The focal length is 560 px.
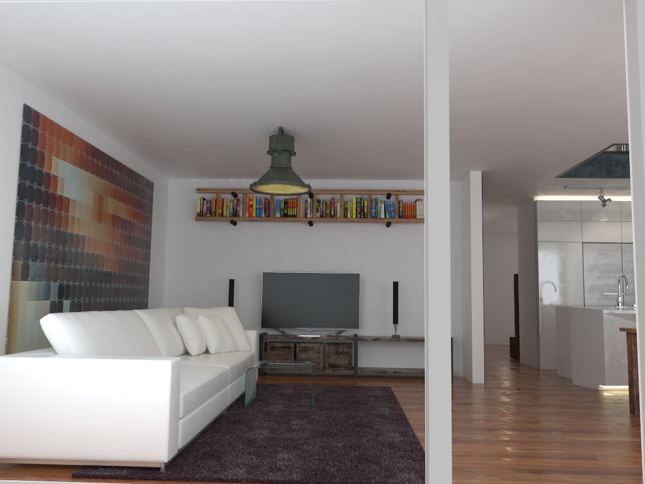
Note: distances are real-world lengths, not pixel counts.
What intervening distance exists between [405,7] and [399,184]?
4.37 meters

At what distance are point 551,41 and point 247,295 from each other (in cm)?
491

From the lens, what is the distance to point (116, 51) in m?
3.61

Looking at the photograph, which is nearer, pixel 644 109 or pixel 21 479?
pixel 644 109

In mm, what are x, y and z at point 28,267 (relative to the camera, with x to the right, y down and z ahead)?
(-2181, 189, 4146)

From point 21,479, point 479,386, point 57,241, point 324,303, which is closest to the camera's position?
point 21,479

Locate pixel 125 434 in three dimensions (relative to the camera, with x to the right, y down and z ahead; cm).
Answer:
(-104, 101, 294)

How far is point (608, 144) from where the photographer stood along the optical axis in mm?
5531

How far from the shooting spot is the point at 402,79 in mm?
3991

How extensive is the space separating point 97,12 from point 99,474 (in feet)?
8.24

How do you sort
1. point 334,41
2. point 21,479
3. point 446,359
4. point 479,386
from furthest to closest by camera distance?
1. point 479,386
2. point 334,41
3. point 21,479
4. point 446,359

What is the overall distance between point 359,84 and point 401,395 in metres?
3.09

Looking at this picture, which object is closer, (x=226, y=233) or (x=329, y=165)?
(x=329, y=165)

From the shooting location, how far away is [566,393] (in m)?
5.84

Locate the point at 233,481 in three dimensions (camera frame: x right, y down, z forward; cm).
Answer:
(-45, 122, 284)

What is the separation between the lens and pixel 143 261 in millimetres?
6498

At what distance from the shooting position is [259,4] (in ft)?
9.85

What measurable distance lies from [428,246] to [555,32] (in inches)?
73.1

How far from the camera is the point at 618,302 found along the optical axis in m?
6.66

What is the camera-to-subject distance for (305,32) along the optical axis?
130 inches

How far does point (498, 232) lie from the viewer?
1267 centimetres

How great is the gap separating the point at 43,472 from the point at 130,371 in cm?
70

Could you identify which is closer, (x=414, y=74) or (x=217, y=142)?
(x=414, y=74)
